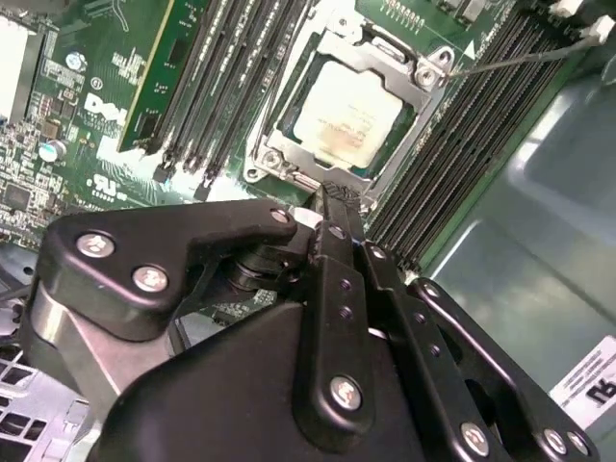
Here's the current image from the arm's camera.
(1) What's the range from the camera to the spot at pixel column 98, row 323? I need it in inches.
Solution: about 2.6 in
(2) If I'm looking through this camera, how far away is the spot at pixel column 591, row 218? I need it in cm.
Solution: about 15.2 cm
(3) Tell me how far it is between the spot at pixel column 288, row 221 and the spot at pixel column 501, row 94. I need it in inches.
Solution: about 5.6 in
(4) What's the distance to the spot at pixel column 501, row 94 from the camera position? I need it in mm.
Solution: about 189 mm
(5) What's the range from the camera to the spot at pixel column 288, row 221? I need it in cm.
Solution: about 11.6 cm
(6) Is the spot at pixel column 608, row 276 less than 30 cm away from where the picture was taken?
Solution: yes
